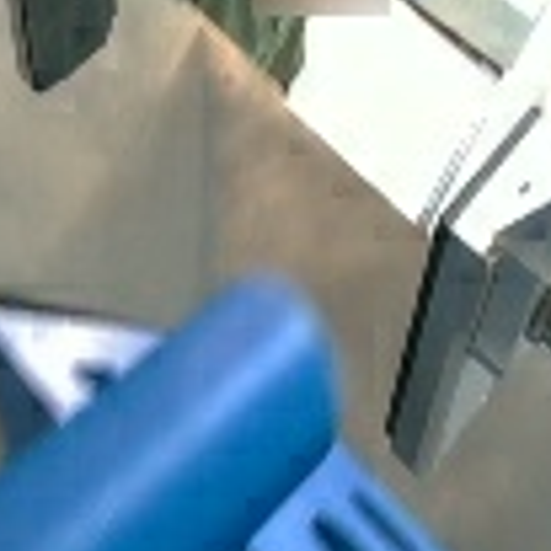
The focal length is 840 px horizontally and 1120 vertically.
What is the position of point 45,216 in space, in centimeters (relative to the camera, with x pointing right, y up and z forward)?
(-13.4, 2.6, 47.7)

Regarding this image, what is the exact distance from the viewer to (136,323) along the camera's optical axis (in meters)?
0.551

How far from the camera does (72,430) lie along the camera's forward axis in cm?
16.3

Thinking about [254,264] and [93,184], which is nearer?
[93,184]

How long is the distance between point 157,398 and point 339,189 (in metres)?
0.491

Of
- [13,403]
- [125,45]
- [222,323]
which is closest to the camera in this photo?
[222,323]

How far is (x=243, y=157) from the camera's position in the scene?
0.676m

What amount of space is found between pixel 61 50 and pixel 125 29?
0.447 meters

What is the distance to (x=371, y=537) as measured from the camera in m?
0.387

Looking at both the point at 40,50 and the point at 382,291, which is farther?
the point at 382,291

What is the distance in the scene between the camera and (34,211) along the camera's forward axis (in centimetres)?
46.9

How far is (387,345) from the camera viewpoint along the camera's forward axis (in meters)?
0.611

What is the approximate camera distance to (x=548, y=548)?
0.549 m

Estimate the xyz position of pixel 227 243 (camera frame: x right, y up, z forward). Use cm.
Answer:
(-3.9, 1.8, 66.3)

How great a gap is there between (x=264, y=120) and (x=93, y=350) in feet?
1.244

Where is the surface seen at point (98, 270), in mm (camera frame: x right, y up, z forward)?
(-111, 2, 518)

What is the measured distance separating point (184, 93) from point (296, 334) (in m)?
0.484

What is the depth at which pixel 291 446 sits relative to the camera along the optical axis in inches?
7.22

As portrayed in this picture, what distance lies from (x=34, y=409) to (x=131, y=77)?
0.343 metres

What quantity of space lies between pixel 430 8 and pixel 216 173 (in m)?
2.083

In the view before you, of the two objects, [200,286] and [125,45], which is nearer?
[125,45]

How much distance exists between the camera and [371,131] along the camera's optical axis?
2633 mm

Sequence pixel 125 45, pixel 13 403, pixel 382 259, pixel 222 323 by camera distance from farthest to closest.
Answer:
pixel 382 259 → pixel 125 45 → pixel 13 403 → pixel 222 323
